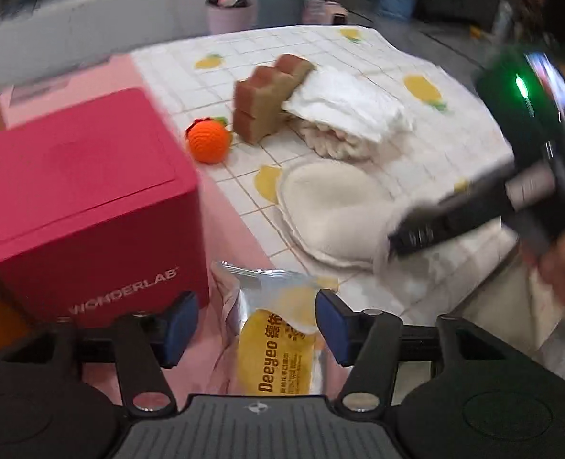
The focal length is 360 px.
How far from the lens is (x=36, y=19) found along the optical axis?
1.047 meters

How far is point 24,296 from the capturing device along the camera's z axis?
0.436 ft

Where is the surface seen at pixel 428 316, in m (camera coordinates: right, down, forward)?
(0.113, 0.067, 0.255)

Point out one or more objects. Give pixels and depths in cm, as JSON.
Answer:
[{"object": "cloth", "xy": [331, 213], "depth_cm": 27.7}, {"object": "red WONDERLAB box", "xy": [84, 200], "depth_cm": 13.5}, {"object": "yellow Deeyeo wipes pack", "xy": [278, 348], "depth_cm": 18.9}]

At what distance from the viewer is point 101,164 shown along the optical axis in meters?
0.150

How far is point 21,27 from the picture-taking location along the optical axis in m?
1.025

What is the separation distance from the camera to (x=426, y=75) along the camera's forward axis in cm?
53.8

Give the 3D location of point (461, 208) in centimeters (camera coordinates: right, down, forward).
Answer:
(10.1, -1.1, 18.4)

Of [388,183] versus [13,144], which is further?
[388,183]

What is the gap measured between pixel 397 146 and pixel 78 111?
323mm

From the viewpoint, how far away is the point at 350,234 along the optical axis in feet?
0.818

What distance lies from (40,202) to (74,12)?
1561 mm

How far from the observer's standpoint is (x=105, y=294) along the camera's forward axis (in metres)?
0.167

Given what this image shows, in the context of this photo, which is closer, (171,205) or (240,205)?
(171,205)

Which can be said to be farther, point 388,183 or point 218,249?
point 388,183

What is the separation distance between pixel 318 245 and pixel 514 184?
149 millimetres

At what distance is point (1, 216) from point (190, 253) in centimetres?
9.7

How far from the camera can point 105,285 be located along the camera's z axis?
6.36 inches
